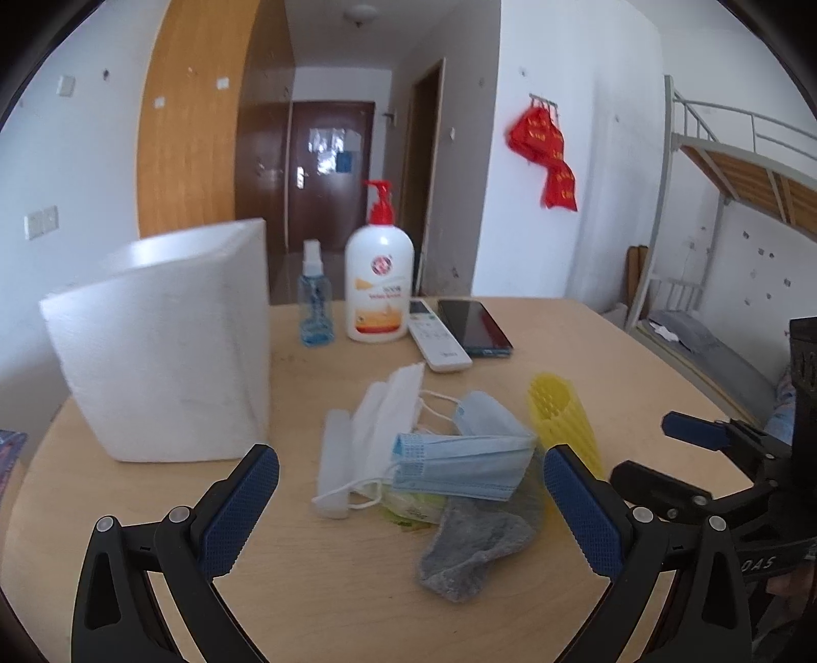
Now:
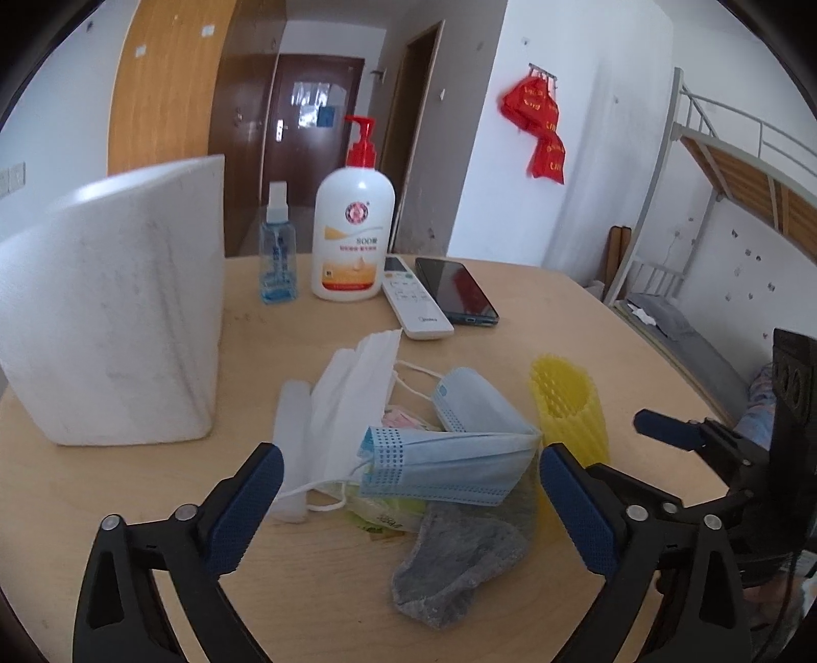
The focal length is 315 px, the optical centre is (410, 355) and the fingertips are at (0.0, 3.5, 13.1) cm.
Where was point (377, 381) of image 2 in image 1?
[404, 405]
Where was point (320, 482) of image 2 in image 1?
[358, 482]
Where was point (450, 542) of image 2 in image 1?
[466, 530]
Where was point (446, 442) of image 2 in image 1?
[457, 442]
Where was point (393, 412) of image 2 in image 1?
[420, 430]
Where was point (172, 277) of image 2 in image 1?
[242, 323]
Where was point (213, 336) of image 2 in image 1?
[265, 372]
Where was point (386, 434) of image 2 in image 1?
[411, 437]
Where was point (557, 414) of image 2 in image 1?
[546, 417]
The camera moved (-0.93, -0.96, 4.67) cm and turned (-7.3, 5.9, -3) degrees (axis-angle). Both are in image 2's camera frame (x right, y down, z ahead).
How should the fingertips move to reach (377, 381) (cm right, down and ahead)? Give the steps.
In image 1: (404, 405)
Lens distortion: too large to triangulate
Depth ≈ 20.6 cm
Right of the camera = (x − centre x) × depth / focal length = (377 − 410) × 20.6 / 315 = -2.2 cm
Down from the camera = (y − centre y) × depth / focal length = (381 − 355) × 20.6 / 315 = 1.7 cm
Offset = (right, down, depth) − fingertips = (-2.2, 1.7, 20.6) − (0.0, 3.5, 13.1) = (-2.2, -1.8, 7.5) cm
Between the fingers? no
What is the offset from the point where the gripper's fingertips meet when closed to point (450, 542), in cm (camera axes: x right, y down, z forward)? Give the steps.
In image 1: (466, 530)
Lens distortion: large, but it mostly cancels out here
Without the rotation = (466, 530) rotated by (7.3, -5.9, 3) degrees = (423, 481)
Parallax in y = 481 − 542 = -61 px
Pixels from centre = 481 − 355 = 126 px
Depth = (focal length × move down − pixels from centre × move ahead) / parallax = (315 × (-0.96) − 126 × 4.67) / (-61) = (-302.4 − 588.42) / (-61) = -890.82 / (-61) = 14.6 cm
Right of the camera ≈ 2.1 cm
Down from the camera ≈ 10.0 cm
Offset = (right, down, depth) − fingertips = (2.1, 10.0, 14.6) − (0.0, 3.5, 13.1) = (2.1, 6.5, 1.5) cm
Between the fingers? no
